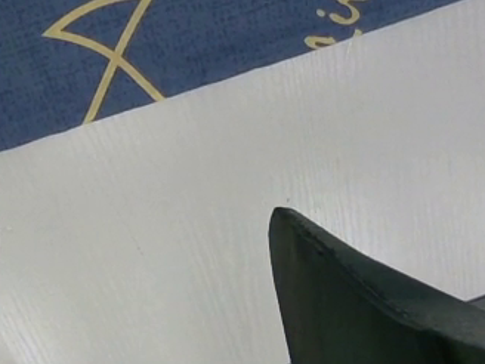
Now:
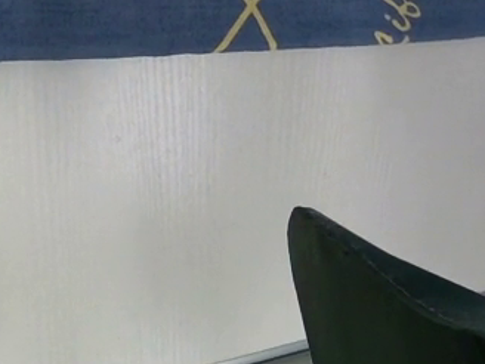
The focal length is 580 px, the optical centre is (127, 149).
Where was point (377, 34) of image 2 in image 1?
[309, 40]
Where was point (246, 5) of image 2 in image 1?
[108, 59]
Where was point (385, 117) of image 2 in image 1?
[358, 123]
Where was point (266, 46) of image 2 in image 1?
[149, 99]
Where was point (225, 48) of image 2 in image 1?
[94, 116]
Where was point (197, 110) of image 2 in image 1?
[91, 182]
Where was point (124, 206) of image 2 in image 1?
[44, 288]
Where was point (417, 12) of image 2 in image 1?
out of view
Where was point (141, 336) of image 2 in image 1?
out of view
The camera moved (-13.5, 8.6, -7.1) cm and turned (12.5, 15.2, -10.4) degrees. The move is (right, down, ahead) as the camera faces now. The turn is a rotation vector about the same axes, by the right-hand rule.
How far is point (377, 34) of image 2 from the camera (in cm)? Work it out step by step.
Same point in image 1: (309, 40)
Lens distortion: small
Without the rotation = (309, 40) rotated by (-12.5, -15.2, 10.4) degrees = (153, 189)
Shift in x = 153 - 377 = -224 px
Pixels from centre = 153 - 127 = 26 px
Depth = (focal length * move right - pixels from centre * move ahead) / shift = (580 * (-13.5) - 26 * (-7.1)) / (-224) = (-7830 - (-184.6)) / (-224) = -7645.4 / (-224) = 34.1 cm
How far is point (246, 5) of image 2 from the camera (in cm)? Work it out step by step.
Same point in image 1: (108, 59)
Lens distortion: small
Without the rotation = (108, 59) rotated by (-12.5, -15.2, 10.4) degrees = (-44, 169)
Shift in x = -44 - 246 = -290 px
Pixels from centre = -44 - 127 = -171 px
Depth = (focal length * move right - pixels from centre * move ahead) / shift = (580 * (-13.5) - (-171) * (-7.1)) / (-290) = (-7830 - 1214.1) / (-290) = -9044.1 / (-290) = 31.2 cm
